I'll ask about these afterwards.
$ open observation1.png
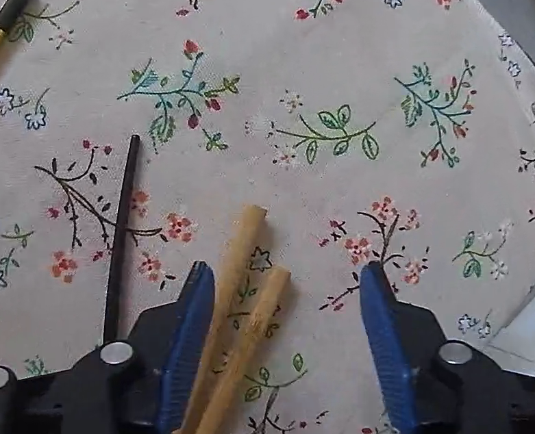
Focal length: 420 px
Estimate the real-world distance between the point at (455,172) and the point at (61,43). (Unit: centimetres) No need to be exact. 17 centimetres.
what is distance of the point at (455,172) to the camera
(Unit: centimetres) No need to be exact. 18 centimetres.
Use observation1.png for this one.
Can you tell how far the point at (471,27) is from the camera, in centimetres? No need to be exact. 18 centimetres.
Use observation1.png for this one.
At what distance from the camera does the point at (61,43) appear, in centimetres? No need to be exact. 13 centimetres.
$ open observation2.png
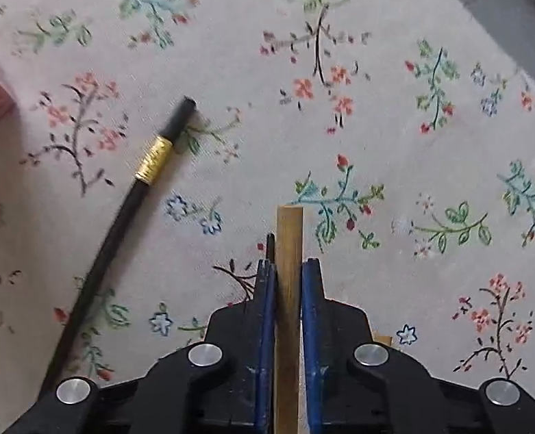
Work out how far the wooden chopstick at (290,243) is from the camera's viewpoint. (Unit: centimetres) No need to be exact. 12 centimetres.
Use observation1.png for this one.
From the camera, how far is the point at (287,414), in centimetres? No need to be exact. 16 centimetres.
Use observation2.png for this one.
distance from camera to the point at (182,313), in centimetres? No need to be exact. 17 centimetres.
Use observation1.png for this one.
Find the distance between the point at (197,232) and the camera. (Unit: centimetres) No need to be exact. 15 centimetres.
